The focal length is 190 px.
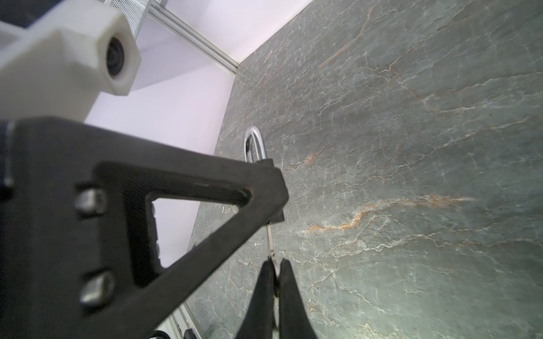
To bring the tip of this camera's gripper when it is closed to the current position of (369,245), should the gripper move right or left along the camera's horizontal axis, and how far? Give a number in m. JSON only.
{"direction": "right", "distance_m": 0.103}

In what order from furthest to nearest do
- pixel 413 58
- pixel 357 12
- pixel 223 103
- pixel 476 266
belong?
pixel 223 103 > pixel 357 12 > pixel 413 58 > pixel 476 266

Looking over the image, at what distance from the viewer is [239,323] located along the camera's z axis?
31.5cm

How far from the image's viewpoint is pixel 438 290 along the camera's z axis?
0.513 feet

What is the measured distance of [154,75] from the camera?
592 mm

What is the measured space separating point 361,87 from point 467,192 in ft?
0.556

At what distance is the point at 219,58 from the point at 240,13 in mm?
192

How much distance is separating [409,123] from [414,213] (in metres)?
0.091

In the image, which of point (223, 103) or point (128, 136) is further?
point (223, 103)

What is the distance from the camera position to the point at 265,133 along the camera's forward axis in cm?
42.6

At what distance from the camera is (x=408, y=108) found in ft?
0.703

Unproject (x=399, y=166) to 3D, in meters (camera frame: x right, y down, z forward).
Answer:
(0.134, 0.003, 0.205)

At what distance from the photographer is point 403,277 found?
0.176 metres

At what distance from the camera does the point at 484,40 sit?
18.0 centimetres

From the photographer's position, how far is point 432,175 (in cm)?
18.1

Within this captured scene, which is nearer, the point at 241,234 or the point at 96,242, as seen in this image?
the point at 96,242

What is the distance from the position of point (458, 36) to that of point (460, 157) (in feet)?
0.412

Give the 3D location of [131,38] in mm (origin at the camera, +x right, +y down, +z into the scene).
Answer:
(-77, -63, 102)

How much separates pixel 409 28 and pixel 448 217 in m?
0.218

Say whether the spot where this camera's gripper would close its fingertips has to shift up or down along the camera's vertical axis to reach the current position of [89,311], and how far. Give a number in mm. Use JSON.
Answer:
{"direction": "up", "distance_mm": 18}

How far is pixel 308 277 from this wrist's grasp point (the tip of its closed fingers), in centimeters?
18.1

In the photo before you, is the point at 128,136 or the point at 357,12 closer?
the point at 128,136

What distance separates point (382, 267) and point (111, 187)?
224 millimetres

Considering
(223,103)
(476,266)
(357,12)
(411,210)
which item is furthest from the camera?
(223,103)

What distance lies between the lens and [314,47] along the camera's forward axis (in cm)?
38.0

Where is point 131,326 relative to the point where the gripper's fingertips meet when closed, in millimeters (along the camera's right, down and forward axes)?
(-34, -13, -47)

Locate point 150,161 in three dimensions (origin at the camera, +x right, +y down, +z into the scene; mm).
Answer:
(-41, 0, 63)
